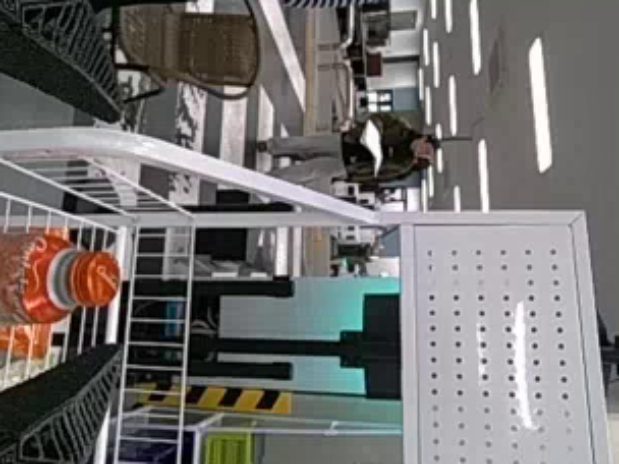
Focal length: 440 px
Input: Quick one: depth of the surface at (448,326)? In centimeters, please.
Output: about 46.0 centimeters
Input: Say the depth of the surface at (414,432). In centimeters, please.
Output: about 44.7 centimeters
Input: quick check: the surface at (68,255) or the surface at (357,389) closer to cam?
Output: the surface at (68,255)
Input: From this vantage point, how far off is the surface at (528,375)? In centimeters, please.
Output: about 44.1 centimeters
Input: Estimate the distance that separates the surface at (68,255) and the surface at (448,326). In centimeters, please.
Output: about 36.0 centimeters
